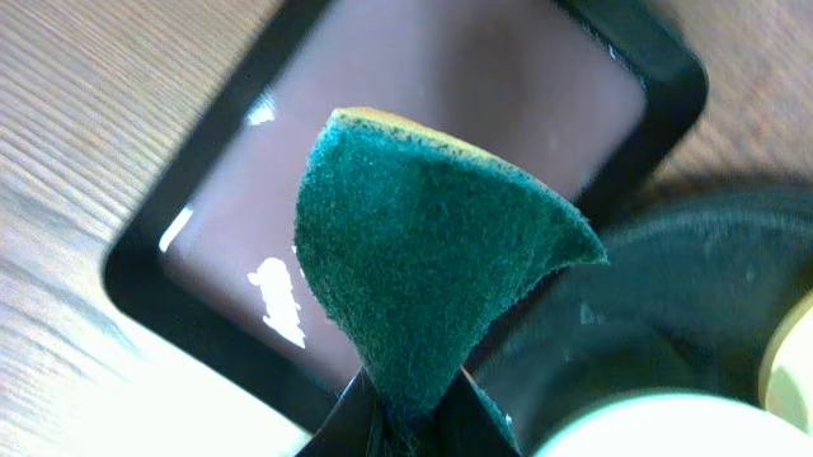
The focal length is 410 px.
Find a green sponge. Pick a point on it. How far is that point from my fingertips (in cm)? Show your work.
Where the fingertips would meet: at (404, 375), depth ≈ 9.5 cm
Green sponge: at (436, 230), depth ≈ 6.6 cm
Forward = object depth - fingertip depth = 6.6 - 9.5 = -2.9 cm
Right of the fingertips ≈ 0.5 cm
Down from the fingertips ≈ -3.4 cm
Total distance = √(forward² + right² + down²) = √((-2.9)² + 0.5² + (-3.4)²) = 4.5 cm
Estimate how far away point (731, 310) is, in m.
0.26
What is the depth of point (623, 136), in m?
0.24
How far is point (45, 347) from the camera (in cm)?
24.9
